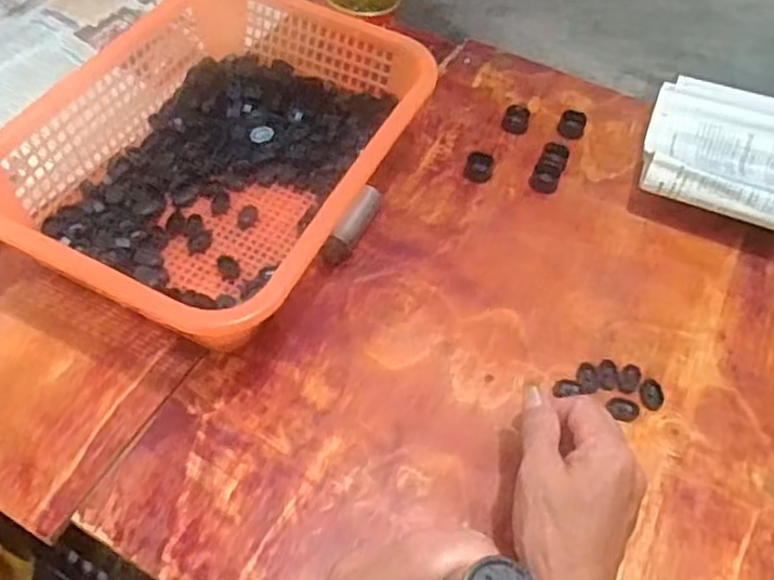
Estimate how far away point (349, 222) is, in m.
0.579
